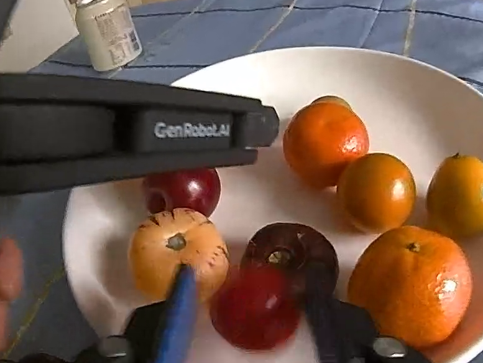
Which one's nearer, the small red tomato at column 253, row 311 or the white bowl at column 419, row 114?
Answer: small red tomato
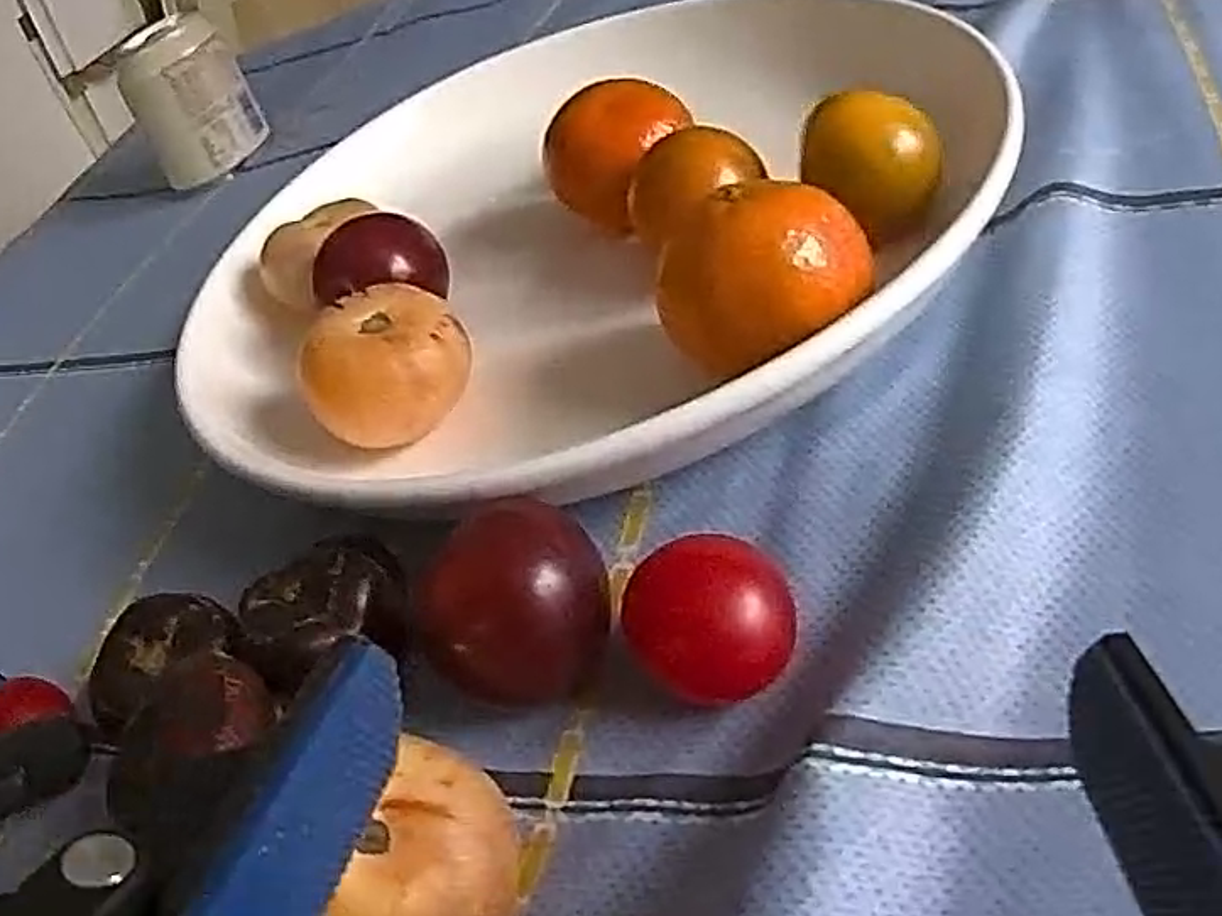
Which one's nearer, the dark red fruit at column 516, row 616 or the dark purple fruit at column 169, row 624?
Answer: dark red fruit
